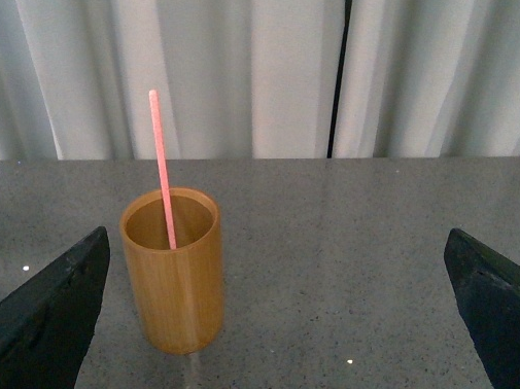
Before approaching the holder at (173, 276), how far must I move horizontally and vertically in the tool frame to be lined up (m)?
0.056 m left, 0.171 m down
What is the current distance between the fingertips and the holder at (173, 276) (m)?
about 0.230 m
